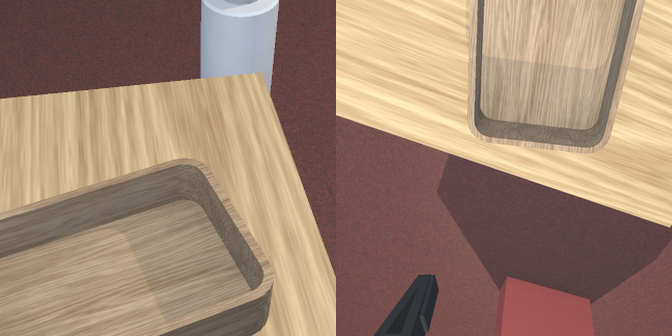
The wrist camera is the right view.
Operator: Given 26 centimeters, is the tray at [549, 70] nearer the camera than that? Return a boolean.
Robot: false
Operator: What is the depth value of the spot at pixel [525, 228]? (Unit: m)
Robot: That's 1.562 meters.
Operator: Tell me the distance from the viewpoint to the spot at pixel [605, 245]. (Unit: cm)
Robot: Approximately 157.6 centimeters.
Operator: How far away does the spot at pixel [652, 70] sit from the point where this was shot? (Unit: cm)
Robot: Roughly 37.5 centimeters.
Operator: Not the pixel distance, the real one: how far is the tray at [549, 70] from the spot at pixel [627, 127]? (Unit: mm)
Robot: I get 115 millimeters.
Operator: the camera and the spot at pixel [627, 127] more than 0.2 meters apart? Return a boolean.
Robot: true
